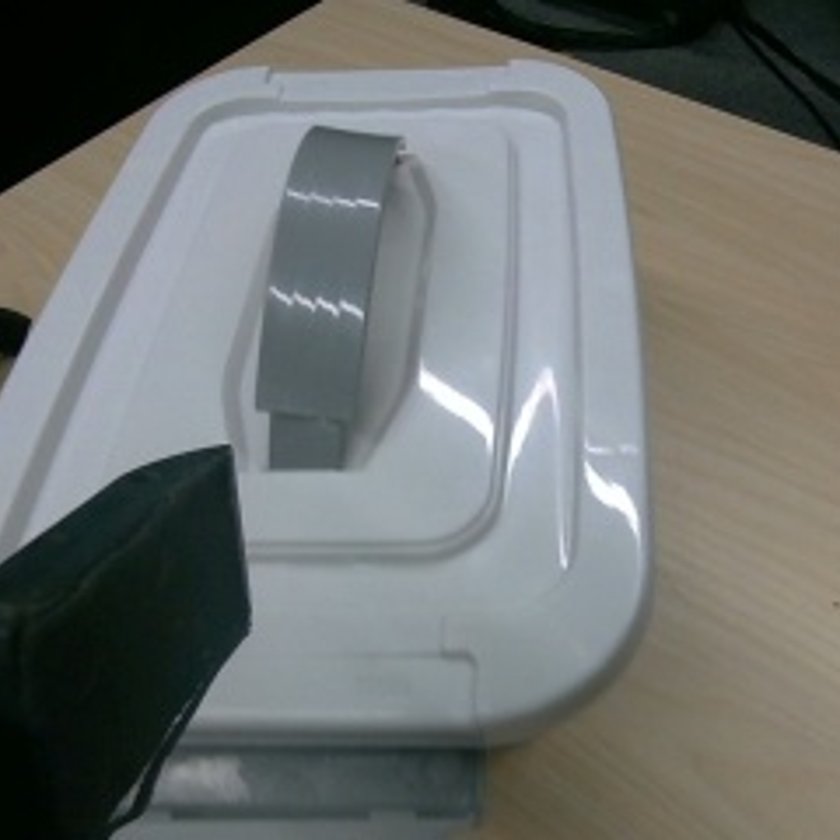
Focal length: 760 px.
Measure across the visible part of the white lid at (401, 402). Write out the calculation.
True size ≈ 17.1 cm
Edge pixels: (1, 402), (642, 402)
Apparent size = 642 − 1 = 641 px
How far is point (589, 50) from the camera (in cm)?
171.1
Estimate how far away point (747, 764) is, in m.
0.266
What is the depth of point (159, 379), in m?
0.213
